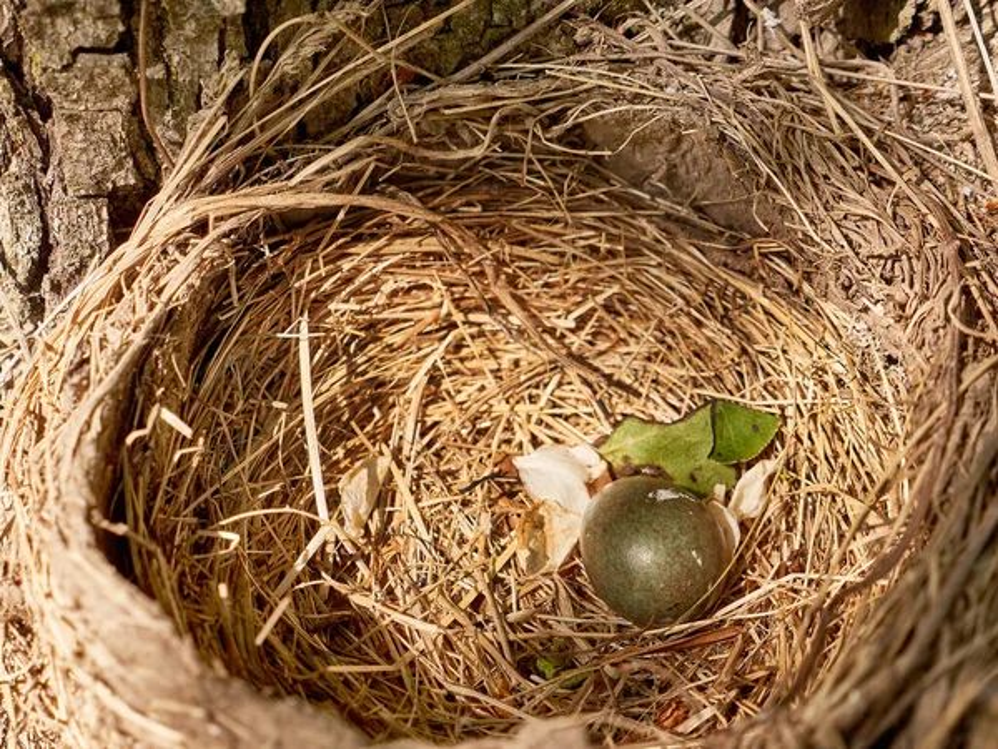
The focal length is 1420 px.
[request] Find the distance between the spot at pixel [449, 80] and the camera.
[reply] 8.0 inches
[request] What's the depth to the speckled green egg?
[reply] 7.5 inches
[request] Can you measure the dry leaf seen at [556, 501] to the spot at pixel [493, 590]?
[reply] 0.6 inches
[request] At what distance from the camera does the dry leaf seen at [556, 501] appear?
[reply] 8.3 inches
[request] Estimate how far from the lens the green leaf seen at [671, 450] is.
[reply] 8.2 inches
